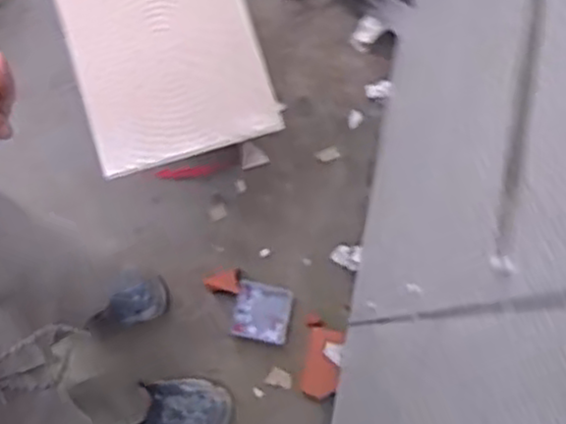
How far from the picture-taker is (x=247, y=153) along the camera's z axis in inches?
59.74

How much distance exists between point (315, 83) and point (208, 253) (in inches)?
16.76

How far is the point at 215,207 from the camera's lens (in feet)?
4.92

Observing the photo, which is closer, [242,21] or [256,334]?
[242,21]

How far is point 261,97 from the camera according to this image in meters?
1.20

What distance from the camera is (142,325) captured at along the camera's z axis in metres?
1.42

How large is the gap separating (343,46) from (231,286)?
1.849 feet

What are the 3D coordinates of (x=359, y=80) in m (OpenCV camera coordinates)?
(0.161, -0.277, 1.545)

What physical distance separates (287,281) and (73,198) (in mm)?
466

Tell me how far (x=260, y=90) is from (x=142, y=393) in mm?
605

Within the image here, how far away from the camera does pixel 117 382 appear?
1351 mm

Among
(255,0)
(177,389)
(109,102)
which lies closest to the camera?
(109,102)

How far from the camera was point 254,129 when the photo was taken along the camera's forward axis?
1.18m

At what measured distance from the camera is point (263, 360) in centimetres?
145.1

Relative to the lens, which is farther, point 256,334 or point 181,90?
point 256,334

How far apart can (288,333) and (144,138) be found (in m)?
0.52

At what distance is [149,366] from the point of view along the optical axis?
138.4cm

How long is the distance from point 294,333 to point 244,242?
0.685 ft

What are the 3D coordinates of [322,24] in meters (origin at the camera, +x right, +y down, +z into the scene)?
(0.086, -0.405, 1.572)

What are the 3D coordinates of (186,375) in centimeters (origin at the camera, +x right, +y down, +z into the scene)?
(-19.1, 32.2, 143.1)

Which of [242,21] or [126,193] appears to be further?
[126,193]

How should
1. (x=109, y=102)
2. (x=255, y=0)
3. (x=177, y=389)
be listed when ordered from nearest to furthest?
(x=109, y=102) < (x=177, y=389) < (x=255, y=0)

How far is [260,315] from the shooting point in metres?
1.45
